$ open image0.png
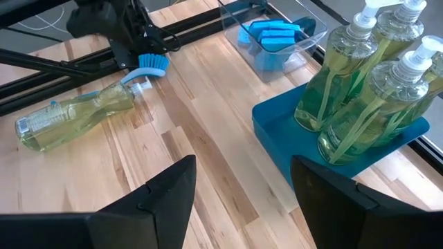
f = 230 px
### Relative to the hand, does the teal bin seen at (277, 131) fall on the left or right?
In this image, the teal bin seen at (277, 131) sits on the gripper's right.

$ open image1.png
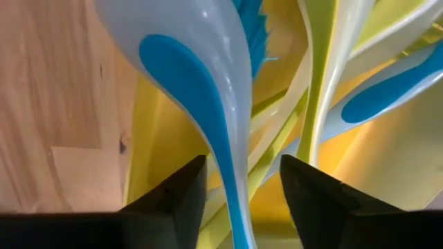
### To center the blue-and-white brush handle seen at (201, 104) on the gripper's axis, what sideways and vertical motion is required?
Lining up the fingers on the blue-and-white brush handle seen at (201, 104) means moving them 19 mm left and 34 mm up.

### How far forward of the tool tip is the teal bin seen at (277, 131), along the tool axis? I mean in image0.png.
Projected onto the approach axis, the distance from the fingertips to the teal bin seen at (277, 131) comes to 322 mm.

